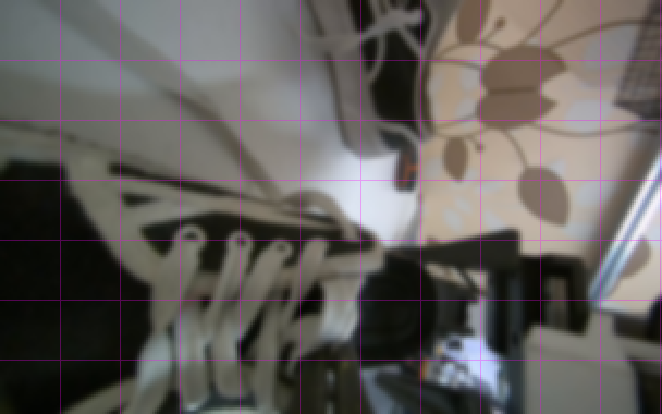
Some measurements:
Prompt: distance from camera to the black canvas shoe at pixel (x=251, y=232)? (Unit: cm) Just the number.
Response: 9.4

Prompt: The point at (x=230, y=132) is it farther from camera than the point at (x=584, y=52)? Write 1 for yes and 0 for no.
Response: 0

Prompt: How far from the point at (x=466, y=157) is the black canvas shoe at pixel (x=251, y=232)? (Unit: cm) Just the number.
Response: 62.5

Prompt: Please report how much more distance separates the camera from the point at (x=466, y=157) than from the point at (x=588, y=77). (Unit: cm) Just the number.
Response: 15.9

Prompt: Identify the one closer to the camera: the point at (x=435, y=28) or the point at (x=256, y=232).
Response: point at (x=256, y=232)

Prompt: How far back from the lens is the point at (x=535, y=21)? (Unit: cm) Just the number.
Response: 42.4

